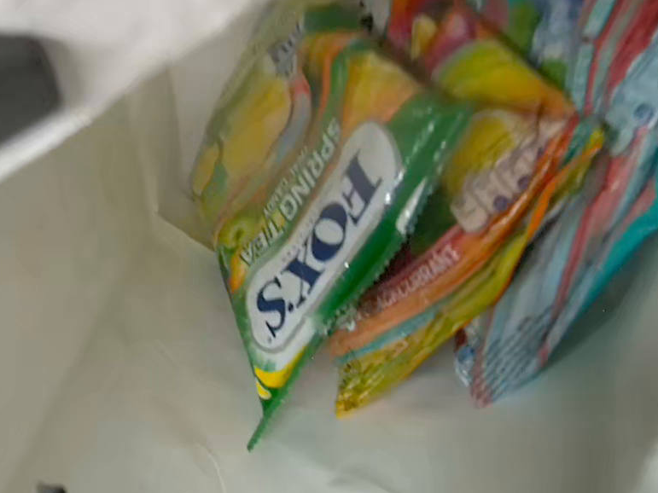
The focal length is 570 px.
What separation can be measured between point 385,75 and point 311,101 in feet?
0.109

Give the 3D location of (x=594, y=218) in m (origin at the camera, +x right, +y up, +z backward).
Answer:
(0.066, 0.008, -0.191)

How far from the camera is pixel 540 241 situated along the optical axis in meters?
0.203

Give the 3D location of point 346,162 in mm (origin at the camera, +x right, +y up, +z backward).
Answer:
(4, 27, -212)

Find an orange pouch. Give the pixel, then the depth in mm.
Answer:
(477, 233), 200 mm

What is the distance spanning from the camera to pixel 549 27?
0.664 feet

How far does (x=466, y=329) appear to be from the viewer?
9.01 inches

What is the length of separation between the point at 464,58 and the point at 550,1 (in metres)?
0.026

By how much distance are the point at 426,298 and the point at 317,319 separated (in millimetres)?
37

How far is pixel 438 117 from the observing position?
0.634 ft

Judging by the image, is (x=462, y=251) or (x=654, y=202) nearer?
(x=654, y=202)

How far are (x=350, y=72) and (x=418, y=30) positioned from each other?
28 millimetres

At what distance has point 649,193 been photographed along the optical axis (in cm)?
18.4

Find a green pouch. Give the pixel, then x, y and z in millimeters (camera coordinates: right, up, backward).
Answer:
(325, 233), at (-4, 4, -217)

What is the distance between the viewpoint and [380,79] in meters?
0.207

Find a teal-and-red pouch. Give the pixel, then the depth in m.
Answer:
(628, 146), 0.181 m

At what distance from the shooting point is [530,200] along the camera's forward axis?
193 mm

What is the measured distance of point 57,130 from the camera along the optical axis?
87mm
